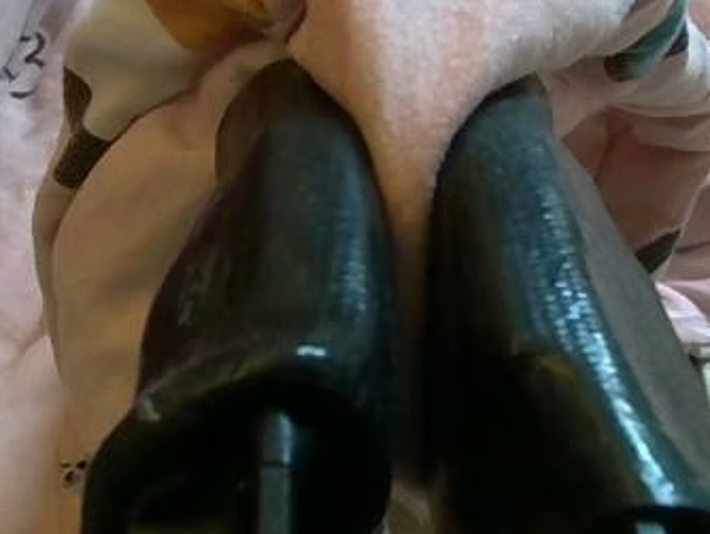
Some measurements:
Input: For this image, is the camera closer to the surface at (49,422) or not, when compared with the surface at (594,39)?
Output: No.
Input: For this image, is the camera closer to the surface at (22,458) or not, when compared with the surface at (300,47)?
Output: No.
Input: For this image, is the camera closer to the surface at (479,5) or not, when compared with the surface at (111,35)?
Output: Yes.
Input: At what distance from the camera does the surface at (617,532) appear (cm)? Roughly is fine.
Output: 7 centimetres.
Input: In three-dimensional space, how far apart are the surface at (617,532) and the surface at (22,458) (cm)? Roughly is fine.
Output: Estimated: 29 centimetres.
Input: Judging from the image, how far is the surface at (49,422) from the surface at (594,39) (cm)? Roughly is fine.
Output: I get 29 centimetres.
